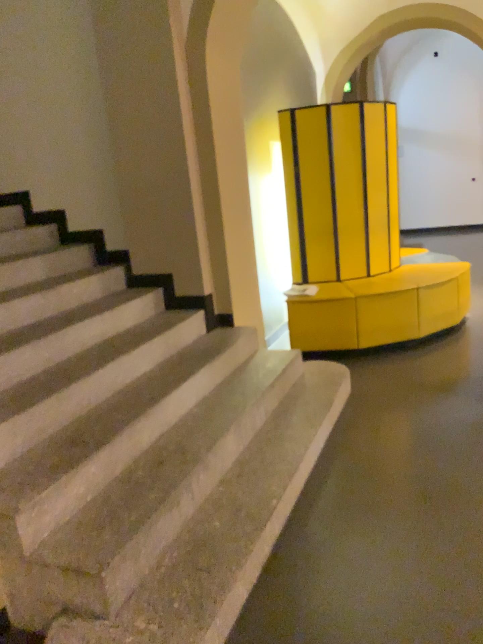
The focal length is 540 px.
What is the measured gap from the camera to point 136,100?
3.36m

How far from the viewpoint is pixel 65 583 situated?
1.70 meters

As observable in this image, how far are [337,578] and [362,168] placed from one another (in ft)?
11.3

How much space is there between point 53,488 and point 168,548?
462 mm

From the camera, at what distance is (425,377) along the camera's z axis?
12.0 feet

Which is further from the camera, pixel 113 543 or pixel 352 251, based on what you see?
pixel 352 251

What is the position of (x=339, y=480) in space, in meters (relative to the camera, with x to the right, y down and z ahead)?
(0.46, 0.77, 2.53)

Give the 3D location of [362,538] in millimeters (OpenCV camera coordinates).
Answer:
(475, 871, 2109)

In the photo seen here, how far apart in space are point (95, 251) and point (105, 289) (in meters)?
0.43

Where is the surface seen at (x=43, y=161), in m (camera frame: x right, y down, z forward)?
(-1.43, -1.11, 3.91)

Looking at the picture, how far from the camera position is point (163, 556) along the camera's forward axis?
190 centimetres

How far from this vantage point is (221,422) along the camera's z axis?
2.58m

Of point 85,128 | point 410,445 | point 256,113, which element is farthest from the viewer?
point 256,113

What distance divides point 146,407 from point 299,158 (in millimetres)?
2764

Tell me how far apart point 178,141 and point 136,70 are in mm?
494

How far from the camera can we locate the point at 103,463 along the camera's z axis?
6.99ft

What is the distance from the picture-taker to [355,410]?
3283 millimetres

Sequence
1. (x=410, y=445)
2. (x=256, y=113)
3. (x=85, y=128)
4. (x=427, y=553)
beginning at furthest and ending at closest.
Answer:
(x=256, y=113), (x=85, y=128), (x=410, y=445), (x=427, y=553)

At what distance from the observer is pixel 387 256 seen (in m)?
4.75

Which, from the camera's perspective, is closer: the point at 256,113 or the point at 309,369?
the point at 309,369

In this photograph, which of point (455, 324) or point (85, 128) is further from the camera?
point (455, 324)

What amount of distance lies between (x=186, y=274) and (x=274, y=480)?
1679 millimetres

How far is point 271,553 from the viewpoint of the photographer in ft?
6.84
